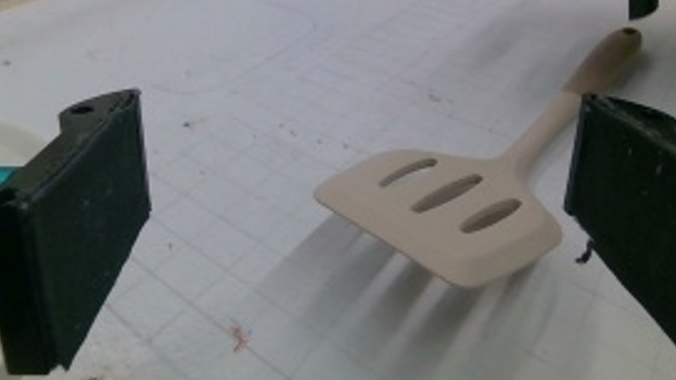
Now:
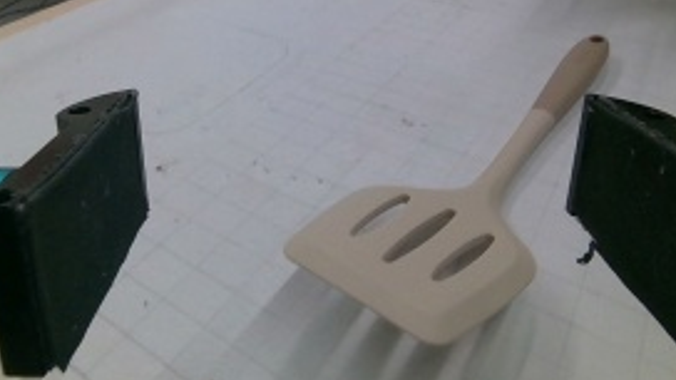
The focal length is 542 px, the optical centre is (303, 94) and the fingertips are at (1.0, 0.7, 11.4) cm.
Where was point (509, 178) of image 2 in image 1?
[536, 153]
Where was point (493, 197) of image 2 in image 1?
[519, 169]
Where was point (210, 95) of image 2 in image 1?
[237, 62]
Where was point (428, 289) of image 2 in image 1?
[457, 238]
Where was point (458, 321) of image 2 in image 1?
[487, 269]
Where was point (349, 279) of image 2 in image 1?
[379, 223]
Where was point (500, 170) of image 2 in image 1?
[527, 146]
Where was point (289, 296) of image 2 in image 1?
[312, 249]
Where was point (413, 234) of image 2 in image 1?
[441, 192]
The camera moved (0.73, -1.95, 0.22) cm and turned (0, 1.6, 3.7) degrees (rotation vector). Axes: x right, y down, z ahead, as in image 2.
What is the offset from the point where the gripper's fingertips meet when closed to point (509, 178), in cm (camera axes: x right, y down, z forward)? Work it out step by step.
Match in image 1: (536, 153)
Lens distortion: small
Corrected for the turn = (536, 153) rotated by (0, -1.6, -3.7) degrees = (522, 138)
Parallax in y = 138 − 178 = -40 px
Pixels from centre = 138 − 94 = 44 px
Depth = (focal length × move down − pixels from centre × move ahead) / parallax = (542 × (-1.95) − 44 × 0.22) / (-40) = (-1056.9 − 9.68) / (-40) = -1066.58 / (-40) = 26.7 cm
Right of the camera = (x − centre x) × depth / focal length = (509 − 303) × 26.7 / 542 = 10.1 cm
Down from the camera = (y − centre y) × depth / focal length = (178 − 94) × 26.7 / 542 = 4.1 cm
From the fingertips = (right, down, depth) − fingertips = (10.1, 4.1, 26.7) − (1.0, 0.7, 11.4) = (9.1, 3.4, 15.3) cm
Between the fingers? no
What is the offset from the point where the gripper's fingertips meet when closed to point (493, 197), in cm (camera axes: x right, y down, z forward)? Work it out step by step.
Match in image 1: (519, 169)
Lens distortion: small
Corrected for the turn = (519, 169) rotated by (0, -1.6, -3.7) degrees = (506, 155)
Parallax in y = 155 − 197 = -42 px
Pixels from centre = 155 − 94 = 61 px
Depth = (focal length × move down − pixels from centre × move ahead) / parallax = (542 × (-1.95) − 61 × 0.22) / (-42) = (-1056.9 − 13.42) / (-42) = -1070.32 / (-42) = 25.5 cm
Right of the camera = (x − centre x) × depth / focal length = (493 − 303) × 25.5 / 542 = 8.9 cm
Down from the camera = (y − centre y) × depth / focal length = (197 − 94) × 25.5 / 542 = 4.8 cm
From the fingertips = (right, down, depth) − fingertips = (8.9, 4.8, 25.5) − (1.0, 0.7, 11.4) = (7.9, 4.1, 14.1) cm
Between the fingers? no
